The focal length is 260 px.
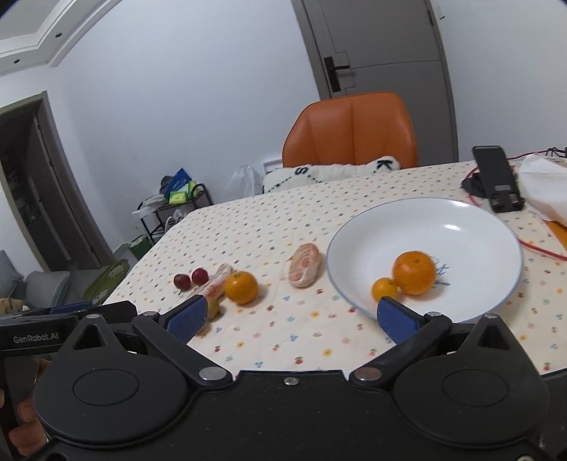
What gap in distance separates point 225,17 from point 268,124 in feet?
2.77

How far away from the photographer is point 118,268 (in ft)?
7.19

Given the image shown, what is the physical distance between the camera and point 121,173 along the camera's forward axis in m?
2.03

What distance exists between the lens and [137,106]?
1678 millimetres

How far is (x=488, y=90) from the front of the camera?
0.87 meters

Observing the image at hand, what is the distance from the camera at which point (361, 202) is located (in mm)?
434

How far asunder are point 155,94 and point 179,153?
1.727 ft

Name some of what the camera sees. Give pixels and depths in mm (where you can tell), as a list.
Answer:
- large orange (414, 272): 212 mm
- white tissue (546, 193)
- white plate (460, 220): 270 mm
- small orange (384, 289): 220 mm
- black phone stand (496, 179): 305 mm

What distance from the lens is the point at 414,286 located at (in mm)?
213

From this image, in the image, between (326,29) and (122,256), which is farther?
(122,256)

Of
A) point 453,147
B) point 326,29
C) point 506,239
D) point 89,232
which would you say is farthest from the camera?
point 89,232

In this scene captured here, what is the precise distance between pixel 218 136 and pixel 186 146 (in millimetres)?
282

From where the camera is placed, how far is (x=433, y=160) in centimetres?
158.1

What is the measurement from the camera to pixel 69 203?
2.01 meters

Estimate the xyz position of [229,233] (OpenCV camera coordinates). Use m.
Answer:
(-0.111, -0.002, 0.466)

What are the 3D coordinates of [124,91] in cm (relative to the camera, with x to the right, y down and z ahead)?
(-136.0, -116.7, 160.7)

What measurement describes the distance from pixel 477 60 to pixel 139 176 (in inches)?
101.04

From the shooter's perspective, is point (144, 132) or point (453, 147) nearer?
point (453, 147)
